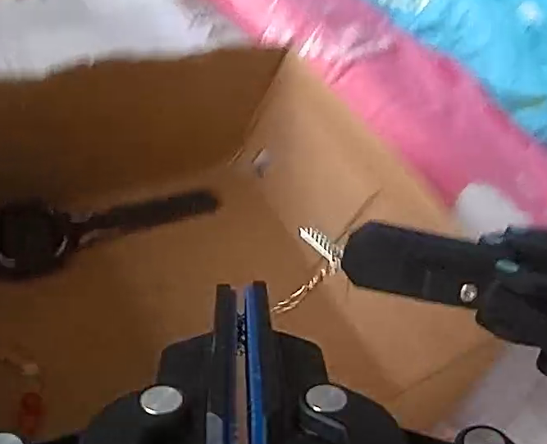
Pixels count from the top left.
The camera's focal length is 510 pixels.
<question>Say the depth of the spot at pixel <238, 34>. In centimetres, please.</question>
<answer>49.5 centimetres</answer>
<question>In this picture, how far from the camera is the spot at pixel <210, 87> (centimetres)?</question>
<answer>30.0 centimetres</answer>
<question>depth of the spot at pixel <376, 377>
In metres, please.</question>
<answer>0.325 metres</answer>
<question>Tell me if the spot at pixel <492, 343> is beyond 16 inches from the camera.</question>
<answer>no</answer>
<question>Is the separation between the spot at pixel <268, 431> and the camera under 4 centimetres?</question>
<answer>no</answer>
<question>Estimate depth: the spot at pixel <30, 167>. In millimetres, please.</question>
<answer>256 millimetres</answer>
